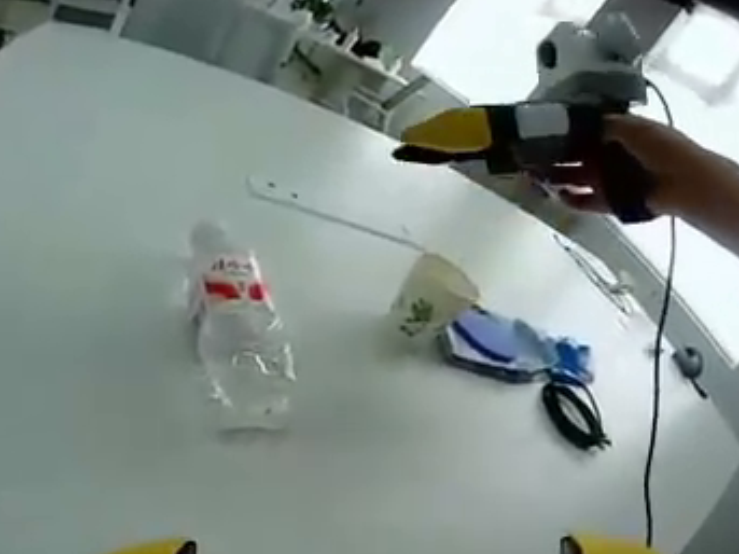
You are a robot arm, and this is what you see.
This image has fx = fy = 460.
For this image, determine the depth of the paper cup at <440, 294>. 422 millimeters
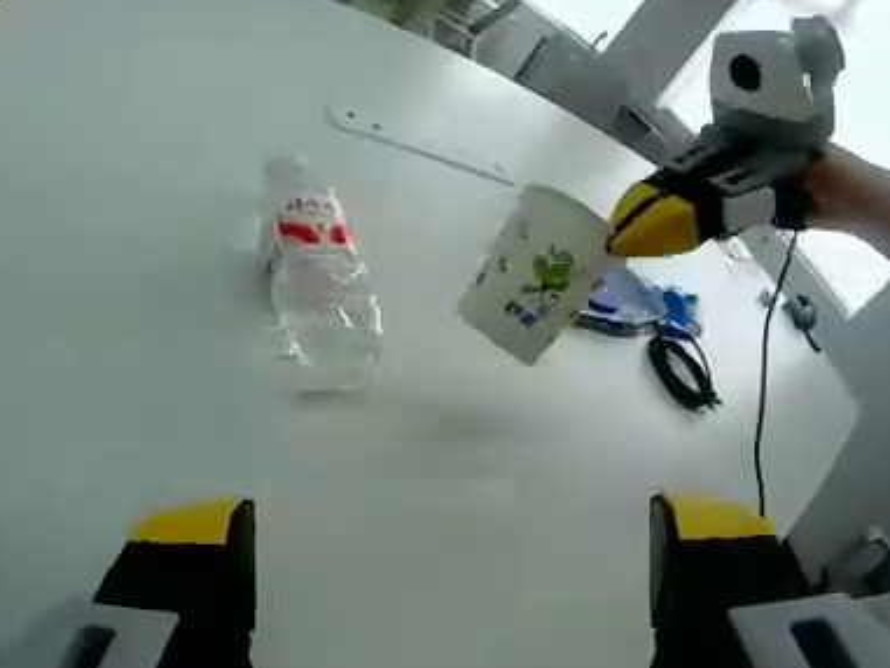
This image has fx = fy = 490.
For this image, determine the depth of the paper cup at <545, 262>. 246 millimeters
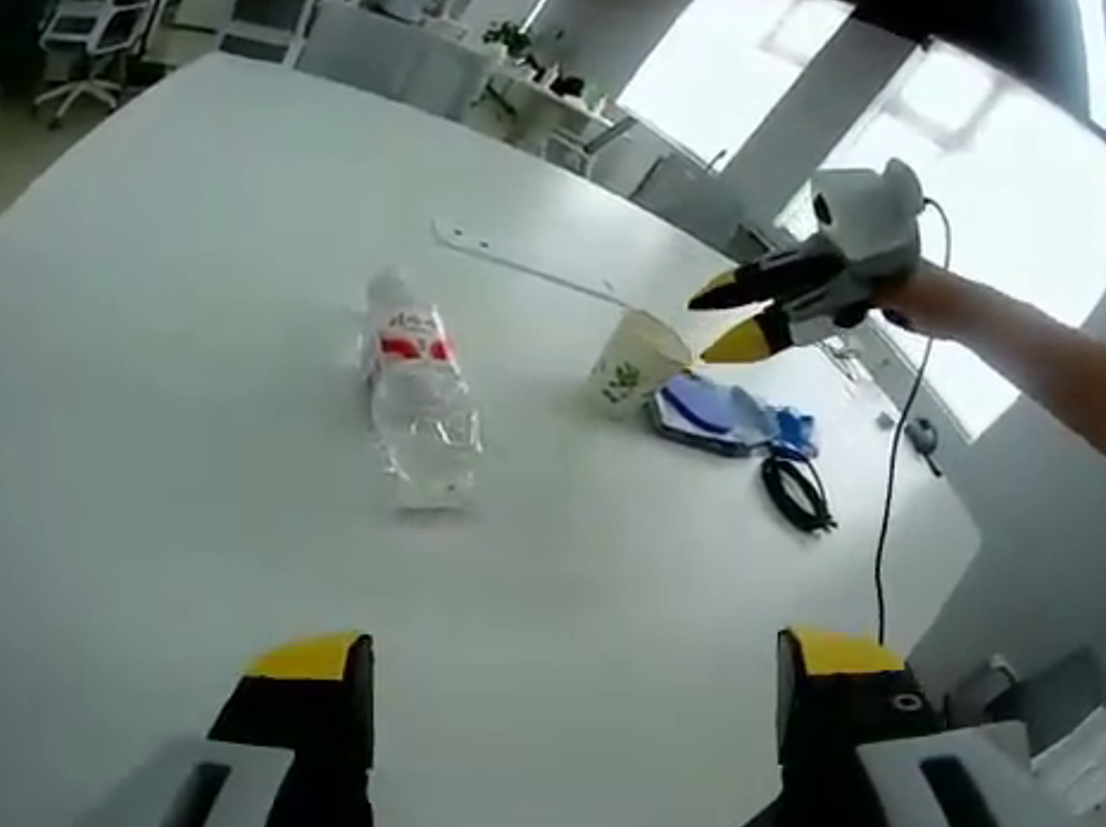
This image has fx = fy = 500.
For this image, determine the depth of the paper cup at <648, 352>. 411 millimeters
